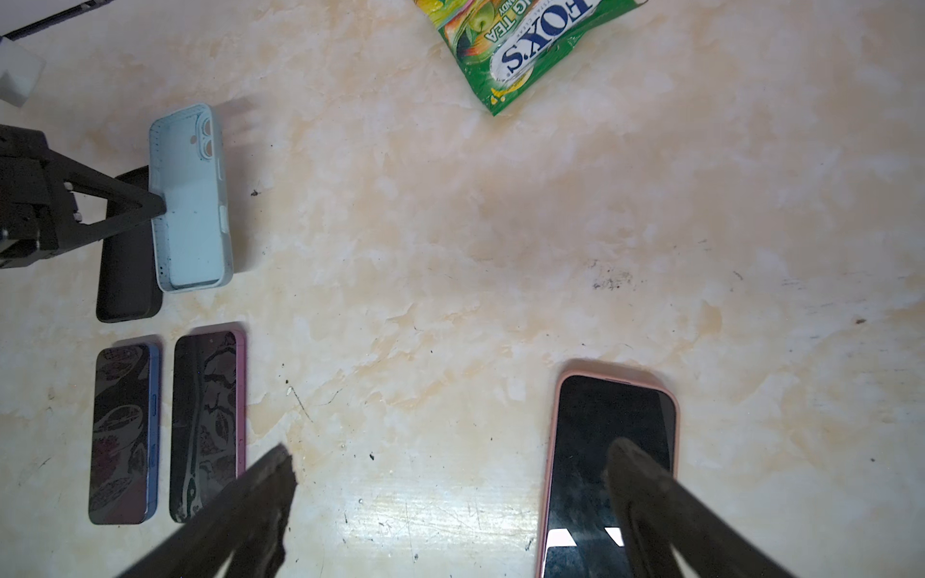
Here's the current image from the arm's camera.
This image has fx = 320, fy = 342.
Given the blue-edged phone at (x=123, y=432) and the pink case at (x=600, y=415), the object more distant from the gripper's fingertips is the blue-edged phone.
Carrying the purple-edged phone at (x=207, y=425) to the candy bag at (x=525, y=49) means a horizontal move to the right in the frame.
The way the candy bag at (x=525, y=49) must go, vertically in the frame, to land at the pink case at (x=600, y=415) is down.
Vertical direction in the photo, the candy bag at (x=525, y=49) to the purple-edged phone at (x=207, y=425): down.
